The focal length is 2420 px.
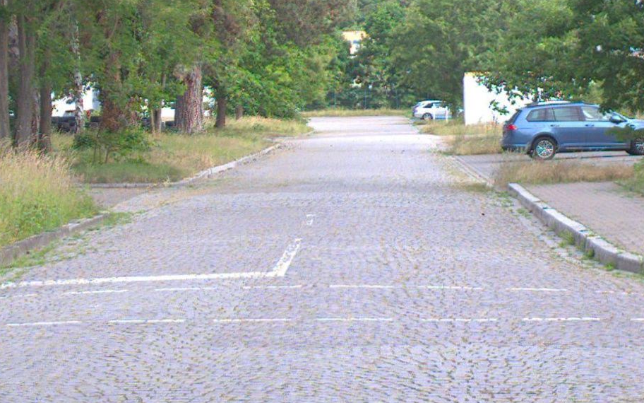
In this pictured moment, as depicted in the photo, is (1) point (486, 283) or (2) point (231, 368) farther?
(1) point (486, 283)

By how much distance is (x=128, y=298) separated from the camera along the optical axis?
18.4 metres

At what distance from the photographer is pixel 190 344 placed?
14686 mm

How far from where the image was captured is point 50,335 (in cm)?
1540

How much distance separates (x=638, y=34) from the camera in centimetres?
4100

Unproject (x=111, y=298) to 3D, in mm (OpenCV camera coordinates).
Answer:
(-1593, 729, 18411)

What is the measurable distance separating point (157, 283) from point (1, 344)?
4968 millimetres

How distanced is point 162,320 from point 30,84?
32.9 metres

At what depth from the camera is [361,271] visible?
20850mm

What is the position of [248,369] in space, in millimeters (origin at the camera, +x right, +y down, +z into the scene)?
(-403, 917, 13401)

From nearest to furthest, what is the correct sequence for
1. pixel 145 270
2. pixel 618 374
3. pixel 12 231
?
pixel 618 374
pixel 145 270
pixel 12 231

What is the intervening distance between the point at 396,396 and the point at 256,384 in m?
0.91

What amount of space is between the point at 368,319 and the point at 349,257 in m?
6.53

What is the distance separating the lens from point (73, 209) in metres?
30.2

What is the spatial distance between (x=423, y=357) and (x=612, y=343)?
138 cm

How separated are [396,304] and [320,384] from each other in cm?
514

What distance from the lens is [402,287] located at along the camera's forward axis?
1929cm

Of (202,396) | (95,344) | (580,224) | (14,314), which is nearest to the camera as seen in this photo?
(202,396)

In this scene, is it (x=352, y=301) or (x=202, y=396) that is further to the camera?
(x=352, y=301)

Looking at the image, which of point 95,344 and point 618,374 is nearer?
point 618,374

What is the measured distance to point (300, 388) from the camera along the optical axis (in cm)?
1237

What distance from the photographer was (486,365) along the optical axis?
533 inches

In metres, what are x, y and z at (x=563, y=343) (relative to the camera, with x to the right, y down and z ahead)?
(1.46, 0.85, 14.74)
